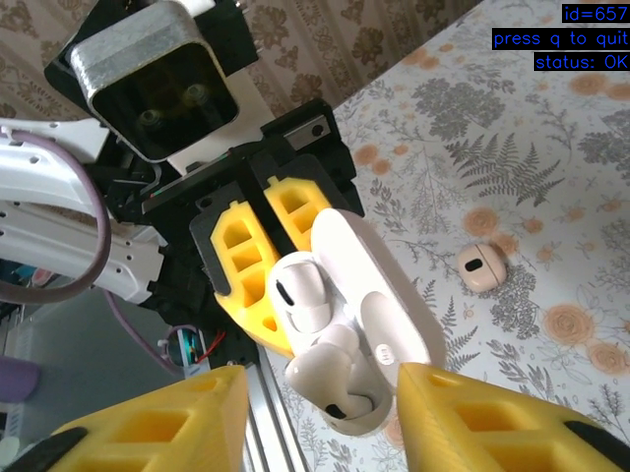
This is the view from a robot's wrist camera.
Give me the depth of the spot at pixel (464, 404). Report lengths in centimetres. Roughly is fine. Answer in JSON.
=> {"result_cm": 7}
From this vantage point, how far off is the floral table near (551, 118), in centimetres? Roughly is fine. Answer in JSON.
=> {"result_cm": 50}
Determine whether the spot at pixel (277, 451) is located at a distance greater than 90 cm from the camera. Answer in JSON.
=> {"result": false}
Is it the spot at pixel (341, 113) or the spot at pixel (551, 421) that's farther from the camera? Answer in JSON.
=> {"result": "spot at pixel (341, 113)"}
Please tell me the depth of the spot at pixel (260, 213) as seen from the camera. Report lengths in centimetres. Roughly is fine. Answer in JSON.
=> {"result_cm": 17}
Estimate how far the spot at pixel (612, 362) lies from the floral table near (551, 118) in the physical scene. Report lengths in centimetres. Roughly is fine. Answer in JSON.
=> {"result_cm": 31}
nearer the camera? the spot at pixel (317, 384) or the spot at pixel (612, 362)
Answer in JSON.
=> {"result": "spot at pixel (317, 384)"}
